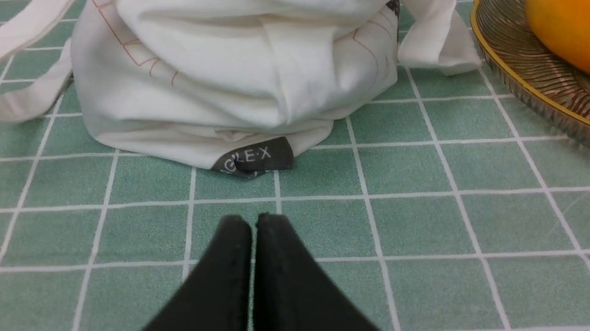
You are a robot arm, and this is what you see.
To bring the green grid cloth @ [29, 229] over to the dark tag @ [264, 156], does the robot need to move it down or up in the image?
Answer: up
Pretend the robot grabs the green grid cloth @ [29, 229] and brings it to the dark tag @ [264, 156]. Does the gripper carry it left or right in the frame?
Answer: right
